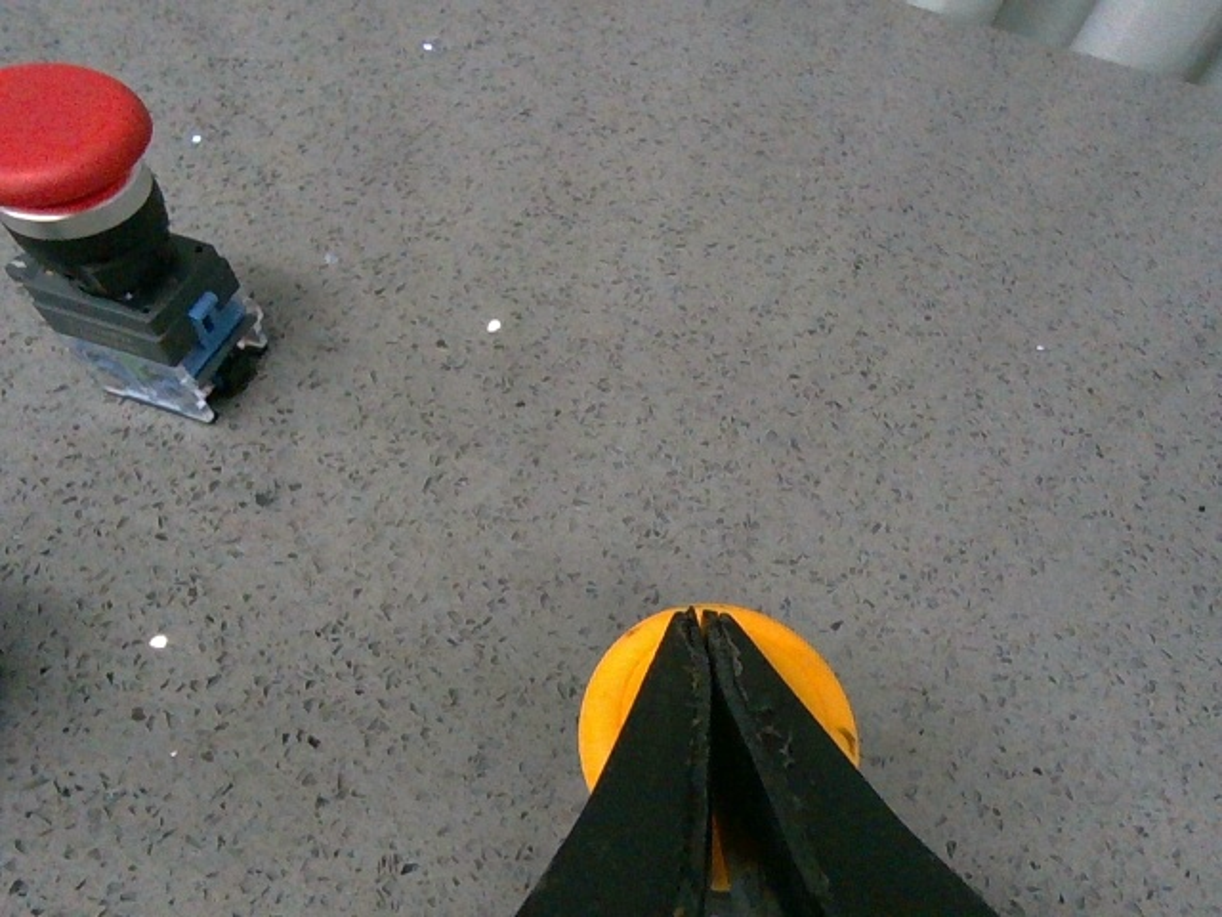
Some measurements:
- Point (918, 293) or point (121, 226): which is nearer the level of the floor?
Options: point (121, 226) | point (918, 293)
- point (918, 293)
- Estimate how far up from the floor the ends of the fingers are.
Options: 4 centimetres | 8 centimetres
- 8 centimetres
